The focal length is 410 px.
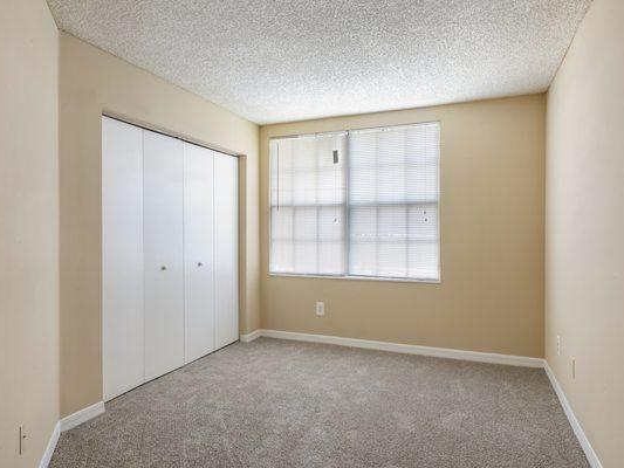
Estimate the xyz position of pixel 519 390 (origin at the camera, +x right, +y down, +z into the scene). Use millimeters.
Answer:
(1600, 1208, 3211)

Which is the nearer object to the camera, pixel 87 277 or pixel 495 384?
pixel 87 277

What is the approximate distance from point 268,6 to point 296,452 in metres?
2.50

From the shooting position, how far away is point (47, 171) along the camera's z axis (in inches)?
88.4

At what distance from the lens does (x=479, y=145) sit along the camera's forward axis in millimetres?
3939

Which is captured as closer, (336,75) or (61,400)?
(61,400)

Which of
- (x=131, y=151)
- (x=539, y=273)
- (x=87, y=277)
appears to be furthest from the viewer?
(x=539, y=273)

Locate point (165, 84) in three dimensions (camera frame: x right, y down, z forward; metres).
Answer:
(-1.21, -1.23, 3.33)

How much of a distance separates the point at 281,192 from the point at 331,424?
2775 millimetres

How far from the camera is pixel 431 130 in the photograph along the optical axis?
4.13 m

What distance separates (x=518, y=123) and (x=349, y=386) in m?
2.79

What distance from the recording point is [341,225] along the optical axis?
4524 millimetres

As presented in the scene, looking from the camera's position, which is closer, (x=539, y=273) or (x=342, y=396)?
(x=342, y=396)

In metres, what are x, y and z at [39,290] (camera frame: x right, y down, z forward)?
(-1.42, 0.29, 2.08)

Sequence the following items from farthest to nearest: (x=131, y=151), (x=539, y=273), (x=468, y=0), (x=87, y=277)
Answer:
(x=539, y=273), (x=131, y=151), (x=87, y=277), (x=468, y=0)

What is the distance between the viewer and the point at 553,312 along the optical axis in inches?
133

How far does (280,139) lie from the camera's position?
4.76 meters

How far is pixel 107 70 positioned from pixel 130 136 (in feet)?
1.60

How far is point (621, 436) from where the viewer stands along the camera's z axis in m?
1.80

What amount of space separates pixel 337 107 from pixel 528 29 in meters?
1.88

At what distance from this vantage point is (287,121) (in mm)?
4634

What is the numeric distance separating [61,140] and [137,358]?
1.71 m

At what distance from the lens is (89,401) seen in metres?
2.64
